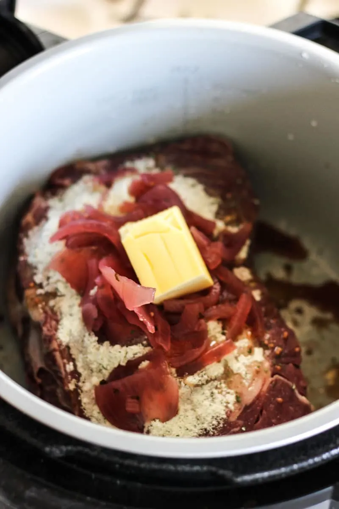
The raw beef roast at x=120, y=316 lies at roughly 42.0 cm from the camera.
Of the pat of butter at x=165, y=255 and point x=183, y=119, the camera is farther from point x=183, y=119.
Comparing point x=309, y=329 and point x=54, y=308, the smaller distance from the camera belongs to point x=54, y=308.
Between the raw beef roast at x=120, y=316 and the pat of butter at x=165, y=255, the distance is 4.2 cm.
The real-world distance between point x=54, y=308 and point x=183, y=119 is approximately 16.4 cm.
